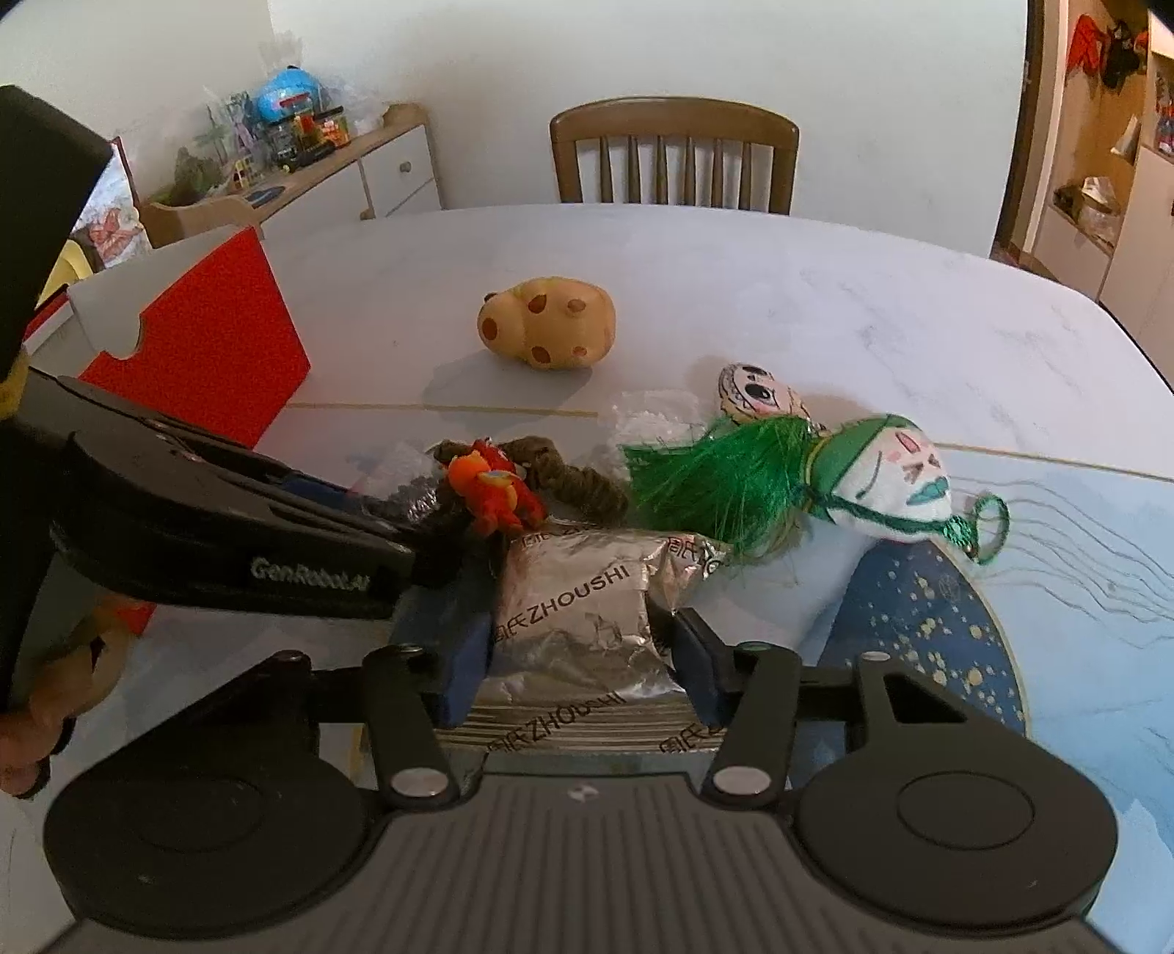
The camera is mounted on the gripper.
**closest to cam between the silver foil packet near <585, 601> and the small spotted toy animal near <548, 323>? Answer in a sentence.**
Checking the silver foil packet near <585, 601> against the small spotted toy animal near <548, 323>, the one with less depth is the silver foil packet.

